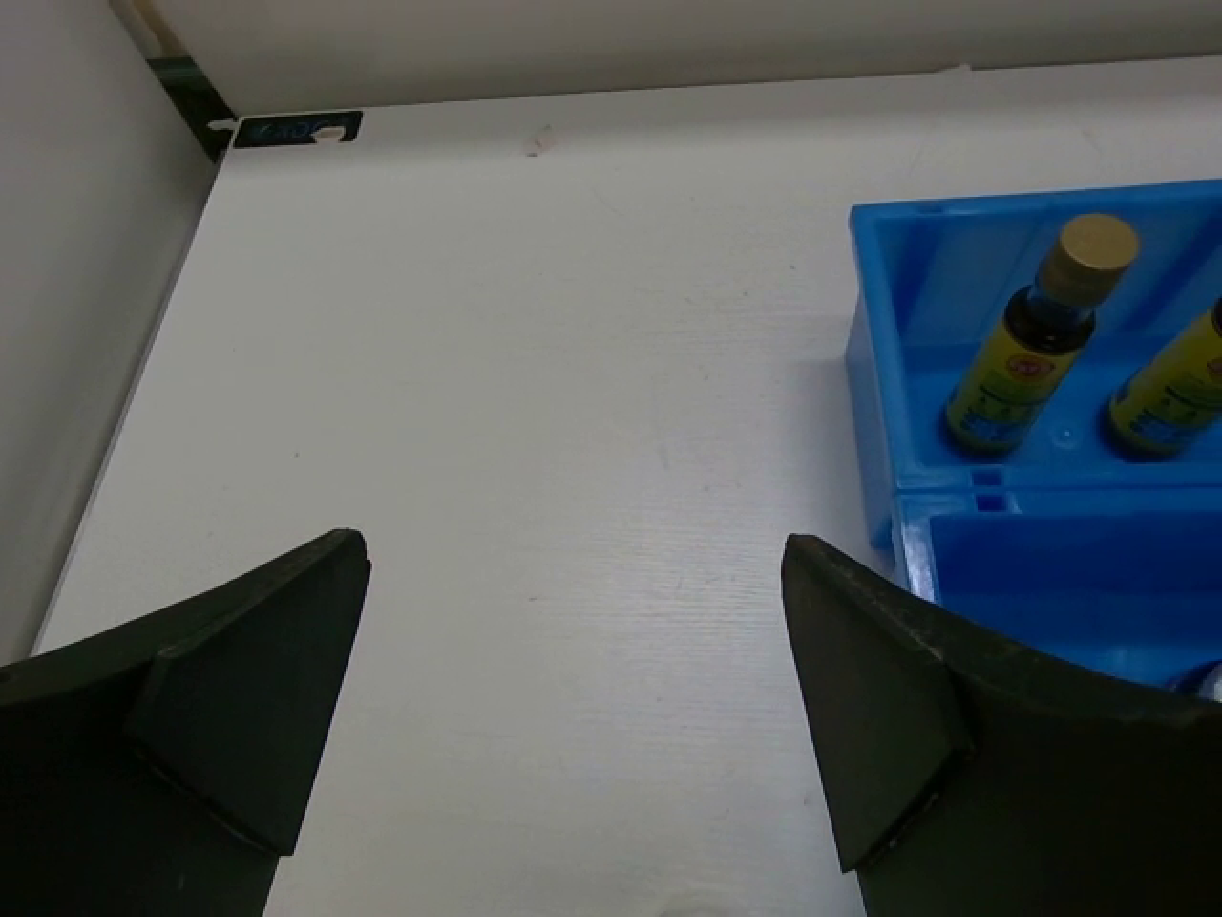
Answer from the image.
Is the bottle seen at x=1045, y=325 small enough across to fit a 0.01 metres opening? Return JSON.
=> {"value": false}
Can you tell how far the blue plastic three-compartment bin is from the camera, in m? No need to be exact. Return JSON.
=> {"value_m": 0.32}
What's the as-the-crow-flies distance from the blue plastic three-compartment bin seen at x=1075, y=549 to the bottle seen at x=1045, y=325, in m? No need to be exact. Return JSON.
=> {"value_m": 0.10}
